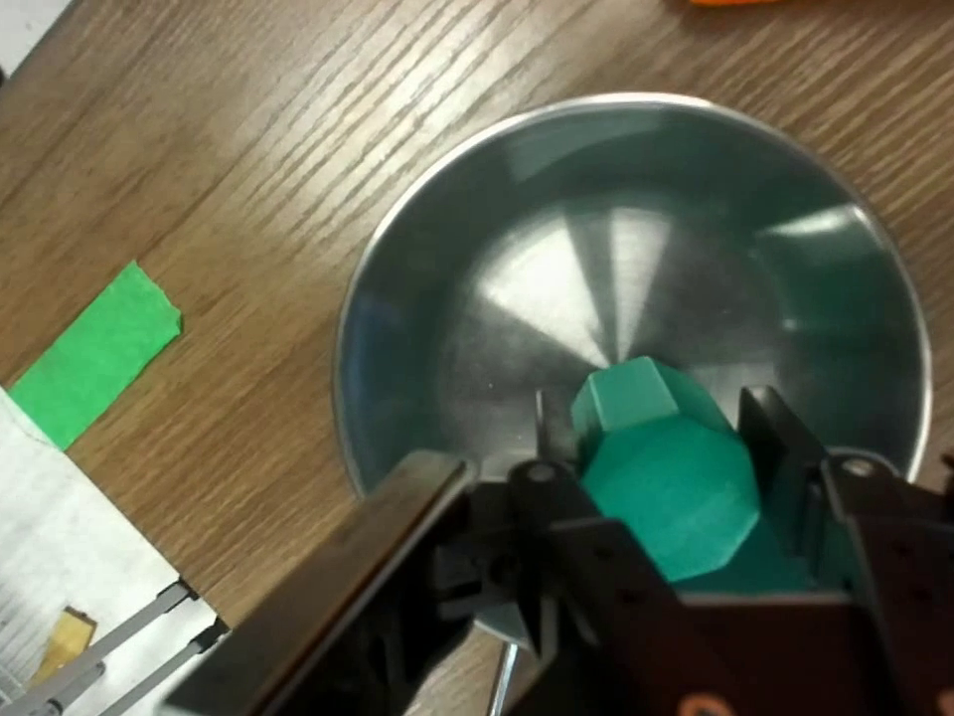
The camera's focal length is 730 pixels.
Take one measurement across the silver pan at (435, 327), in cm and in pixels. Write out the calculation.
Physical size ≈ 13.3 cm
Edge pixels: (346, 298), (908, 278)
Size in the image = √((908 - 346)² + (298 - 278)²) = 562 px
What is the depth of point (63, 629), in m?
1.050
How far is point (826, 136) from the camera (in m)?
0.179
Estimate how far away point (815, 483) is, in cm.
13.1
